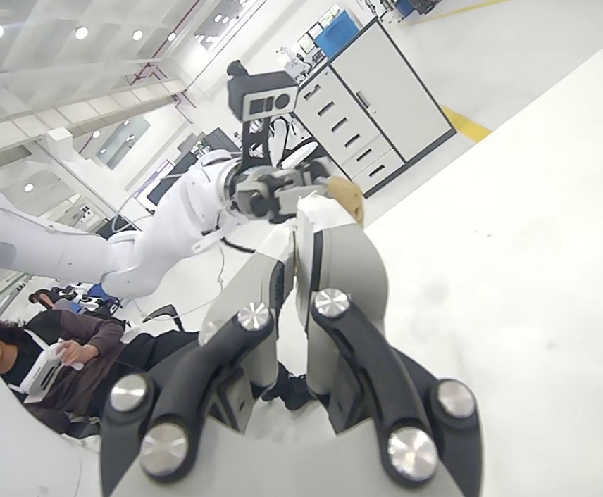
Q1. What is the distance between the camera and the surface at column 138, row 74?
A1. 5.72 metres

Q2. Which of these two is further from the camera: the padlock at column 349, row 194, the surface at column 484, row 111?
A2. The surface at column 484, row 111

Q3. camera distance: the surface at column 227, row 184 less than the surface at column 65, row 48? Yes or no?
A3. Yes

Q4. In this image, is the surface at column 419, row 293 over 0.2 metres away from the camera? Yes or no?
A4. Yes

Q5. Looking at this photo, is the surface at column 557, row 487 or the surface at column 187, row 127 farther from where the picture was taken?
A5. The surface at column 187, row 127

